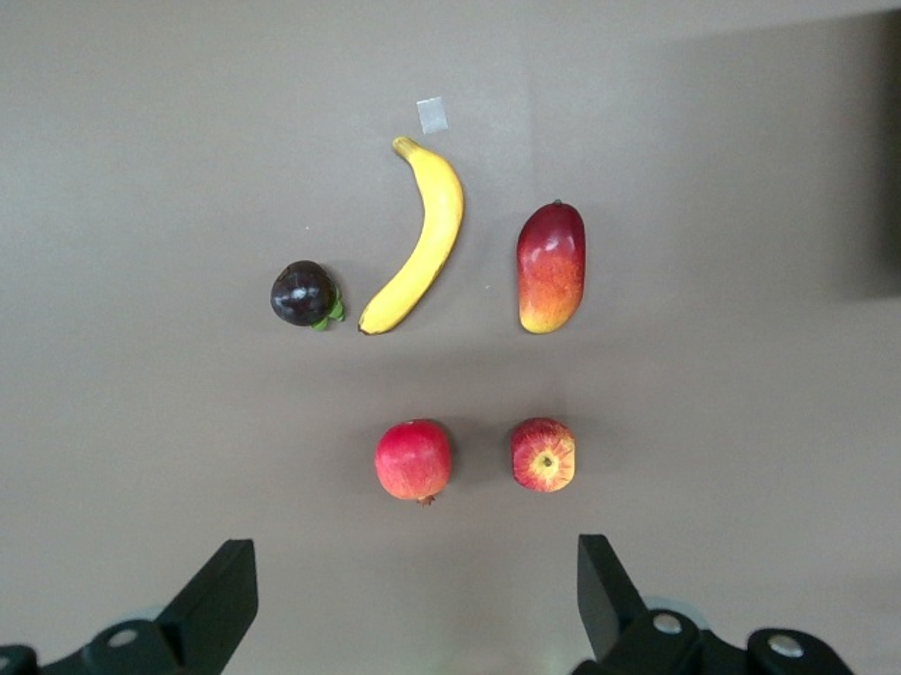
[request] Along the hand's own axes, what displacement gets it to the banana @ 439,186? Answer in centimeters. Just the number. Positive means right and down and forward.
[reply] -0.4, -17.6, 35.0
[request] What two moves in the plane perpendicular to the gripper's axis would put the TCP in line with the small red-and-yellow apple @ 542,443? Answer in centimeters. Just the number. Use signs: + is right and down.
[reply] 9.4, 6.5
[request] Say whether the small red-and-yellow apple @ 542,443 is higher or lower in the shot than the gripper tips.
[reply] higher
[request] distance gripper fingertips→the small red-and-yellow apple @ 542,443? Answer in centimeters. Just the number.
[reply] 37.2
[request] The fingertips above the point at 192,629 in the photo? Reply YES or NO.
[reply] YES
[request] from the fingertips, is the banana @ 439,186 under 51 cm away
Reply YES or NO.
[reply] YES
